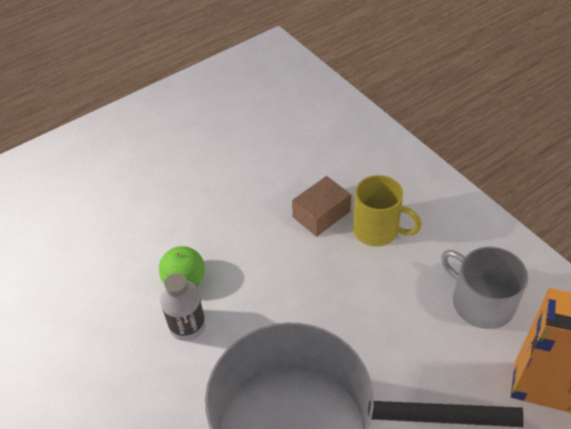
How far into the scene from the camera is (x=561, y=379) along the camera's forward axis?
2.836ft

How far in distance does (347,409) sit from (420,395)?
0.102 m

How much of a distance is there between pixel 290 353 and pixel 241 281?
172 mm

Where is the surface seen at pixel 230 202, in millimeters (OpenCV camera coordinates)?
(-93, -21, 1177)

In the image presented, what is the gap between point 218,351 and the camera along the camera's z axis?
3.270 ft

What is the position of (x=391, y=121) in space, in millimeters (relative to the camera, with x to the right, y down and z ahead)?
(194, -169, 1286)

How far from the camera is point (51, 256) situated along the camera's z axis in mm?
1117

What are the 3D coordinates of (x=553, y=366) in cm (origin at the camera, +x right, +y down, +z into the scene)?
(32.5, 18.4, 84.9)

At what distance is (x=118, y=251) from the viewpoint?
1119 mm

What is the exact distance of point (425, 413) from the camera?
0.796m

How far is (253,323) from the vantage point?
1.024 m

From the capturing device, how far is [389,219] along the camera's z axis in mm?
1060

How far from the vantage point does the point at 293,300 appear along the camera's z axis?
1047mm

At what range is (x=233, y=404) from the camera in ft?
3.083

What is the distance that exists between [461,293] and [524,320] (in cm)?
10.7
